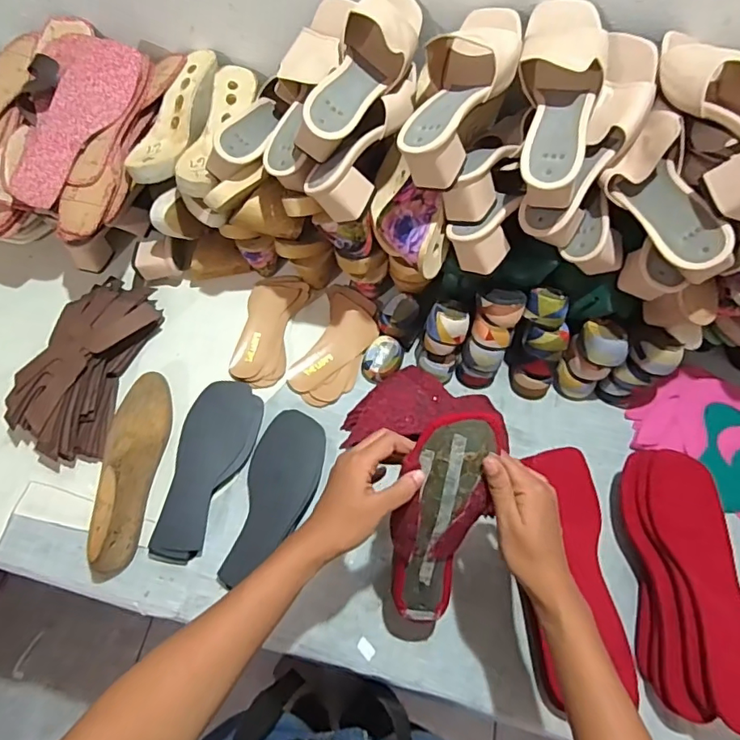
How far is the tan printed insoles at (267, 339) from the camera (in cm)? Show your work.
Endpoints: (291, 276), (253, 388)
True size ≈ 17.4 cm
Apparent size = √((291 - 253)² + (388 - 276)²) = 118 px
Focal length ≈ 510 px
Distance = focal length × true size / apparent size = 510 × 17.4 / 118 = 75.2 cm
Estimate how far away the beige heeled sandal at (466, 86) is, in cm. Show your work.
Endpoints: (487, 7), (429, 188)
True size ≈ 21.0 cm
Apparent size = √((487 - 429)² + (188 - 7)²) = 190 px
Distance = focal length × true size / apparent size = 510 × 21.0 / 190 = 56.4 cm
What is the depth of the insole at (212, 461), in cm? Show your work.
Endpoints: (235, 381), (181, 564)
True size ≈ 24.6 cm
Apparent size = √((235 - 181)² + (564 - 381)²) = 191 px
Distance = focal length × true size / apparent size = 510 × 24.6 / 191 = 65.7 cm
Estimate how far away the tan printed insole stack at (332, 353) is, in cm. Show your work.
Endpoints: (361, 295), (307, 404)
True size ≈ 17.8 cm
Apparent size = √((361 - 307)² + (404 - 295)²) = 122 px
Distance = focal length × true size / apparent size = 510 × 17.8 / 122 = 74.4 cm
